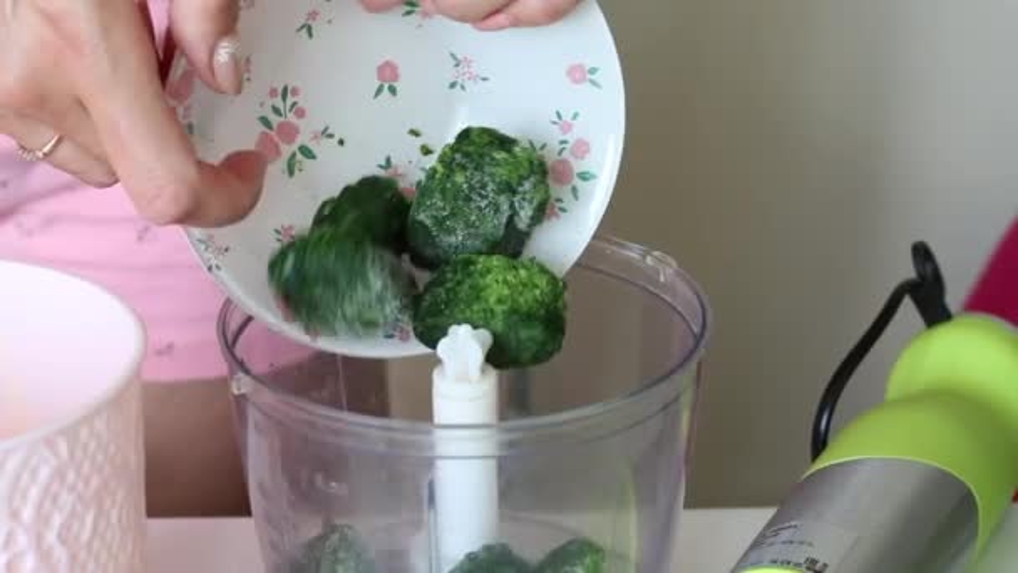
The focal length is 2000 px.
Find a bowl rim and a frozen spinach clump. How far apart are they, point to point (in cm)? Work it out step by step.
Bowl rim: pixel (508, 424), depth ≈ 60.6 cm
Frozen spinach clump: pixel (496, 307), depth ≈ 63.1 cm
Gap in the image plane ≈ 3.5 cm
Depth gap = 63.1 - 60.6 = 2.5 cm
Straight-line distance = √(gap in the image plane² + depth gap²) = √(3.5² + 2.5²) = 4.3 cm
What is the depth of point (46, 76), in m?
0.595
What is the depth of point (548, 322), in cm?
64.3
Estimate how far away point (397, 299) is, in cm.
65.6
